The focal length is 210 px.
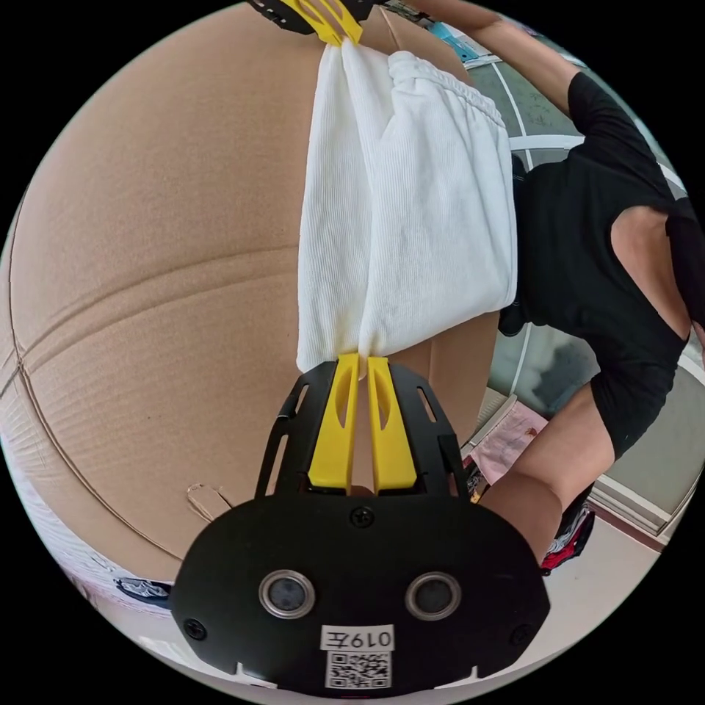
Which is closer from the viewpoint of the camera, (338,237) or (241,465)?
(338,237)

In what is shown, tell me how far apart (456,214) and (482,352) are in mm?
395

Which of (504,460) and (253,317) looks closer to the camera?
(253,317)

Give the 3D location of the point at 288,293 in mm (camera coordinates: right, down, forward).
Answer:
(-68, -65, 192)

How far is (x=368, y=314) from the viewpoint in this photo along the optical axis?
0.695 feet

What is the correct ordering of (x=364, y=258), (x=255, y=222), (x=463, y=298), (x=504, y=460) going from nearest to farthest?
(x=255, y=222), (x=364, y=258), (x=463, y=298), (x=504, y=460)

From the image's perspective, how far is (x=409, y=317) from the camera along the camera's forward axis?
23.0cm

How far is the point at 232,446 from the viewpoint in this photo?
21.2 cm

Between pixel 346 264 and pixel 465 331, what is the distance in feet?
1.056

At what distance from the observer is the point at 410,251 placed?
0.196 meters

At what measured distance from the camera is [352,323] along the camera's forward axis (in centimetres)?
21.4

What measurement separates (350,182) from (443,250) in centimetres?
13.0

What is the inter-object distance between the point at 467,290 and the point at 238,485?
42.9cm

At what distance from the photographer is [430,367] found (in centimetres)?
36.7

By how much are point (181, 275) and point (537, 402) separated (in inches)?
87.15

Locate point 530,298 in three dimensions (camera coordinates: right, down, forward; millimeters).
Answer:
(518, -179, 466)

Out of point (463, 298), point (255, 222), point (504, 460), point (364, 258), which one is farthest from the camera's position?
point (504, 460)

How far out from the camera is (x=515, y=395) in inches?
55.36

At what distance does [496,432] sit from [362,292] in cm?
149.0

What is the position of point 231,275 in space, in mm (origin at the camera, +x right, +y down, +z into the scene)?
(-113, -75, 157)

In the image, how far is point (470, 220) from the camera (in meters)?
0.208

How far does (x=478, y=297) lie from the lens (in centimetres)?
27.0

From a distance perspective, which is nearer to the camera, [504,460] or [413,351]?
[413,351]
